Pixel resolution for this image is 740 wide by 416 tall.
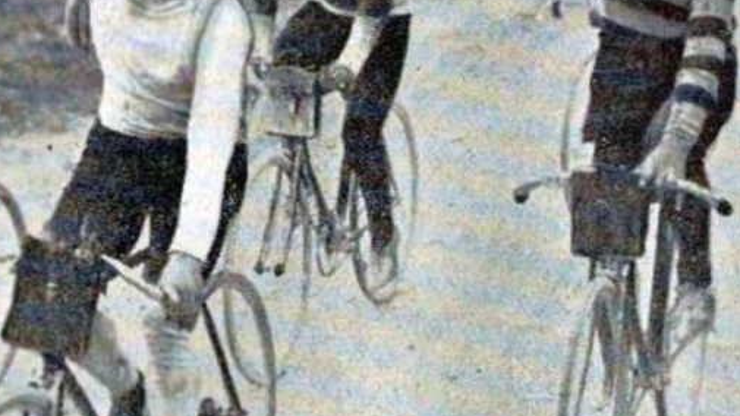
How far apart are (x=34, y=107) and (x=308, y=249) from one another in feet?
2.64

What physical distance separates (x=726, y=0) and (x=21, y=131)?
1.80 metres

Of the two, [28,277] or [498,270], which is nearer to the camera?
[28,277]

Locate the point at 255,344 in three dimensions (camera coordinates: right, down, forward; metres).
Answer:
(-0.27, 0.33, 4.16)

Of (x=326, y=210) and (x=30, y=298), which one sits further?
(x=326, y=210)

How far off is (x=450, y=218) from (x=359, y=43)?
0.51 metres

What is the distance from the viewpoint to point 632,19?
401 centimetres

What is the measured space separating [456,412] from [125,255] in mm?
930

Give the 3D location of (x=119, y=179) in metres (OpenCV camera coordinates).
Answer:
(-0.55, -0.06, 3.85)

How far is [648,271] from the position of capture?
163 inches

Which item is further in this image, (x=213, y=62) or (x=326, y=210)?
(x=326, y=210)

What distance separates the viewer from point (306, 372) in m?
4.39

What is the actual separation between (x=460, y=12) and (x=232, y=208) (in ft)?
2.66

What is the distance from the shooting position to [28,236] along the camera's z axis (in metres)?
3.45

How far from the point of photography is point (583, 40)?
4160 millimetres

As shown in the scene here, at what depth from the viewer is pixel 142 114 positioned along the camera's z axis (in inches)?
150

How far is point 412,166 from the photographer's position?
15.0 feet

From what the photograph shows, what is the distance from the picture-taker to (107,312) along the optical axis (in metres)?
3.76

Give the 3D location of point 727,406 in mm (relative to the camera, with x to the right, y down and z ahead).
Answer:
(866, 481, 4293)

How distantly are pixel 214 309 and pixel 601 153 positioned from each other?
0.97 m

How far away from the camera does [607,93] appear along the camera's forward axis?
4103 millimetres
